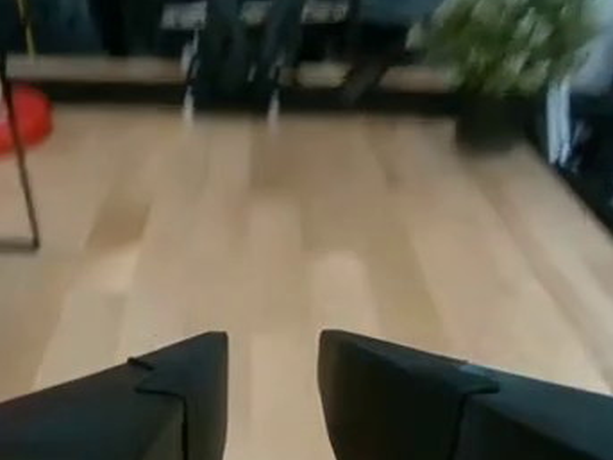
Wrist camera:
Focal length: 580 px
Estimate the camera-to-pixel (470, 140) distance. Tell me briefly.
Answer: Pixel (470, 140) appears at a camera distance of 69.1 centimetres.
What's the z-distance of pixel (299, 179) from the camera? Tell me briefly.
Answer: Along the camera's viewing axis, pixel (299, 179) is 57.6 centimetres out.
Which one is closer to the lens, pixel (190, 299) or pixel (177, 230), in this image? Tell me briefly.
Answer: Between pixel (177, 230) and pixel (190, 299), the nearer to the camera turns out to be pixel (190, 299).
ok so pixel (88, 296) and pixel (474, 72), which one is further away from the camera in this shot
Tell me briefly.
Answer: Between pixel (88, 296) and pixel (474, 72), the greater distance from the camera belongs to pixel (474, 72).
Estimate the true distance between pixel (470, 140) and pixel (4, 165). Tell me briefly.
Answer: The straight-line distance between pixel (470, 140) and pixel (4, 165) is 50.5 centimetres.
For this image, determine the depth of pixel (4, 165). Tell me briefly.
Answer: Pixel (4, 165) is at a depth of 54.2 centimetres.
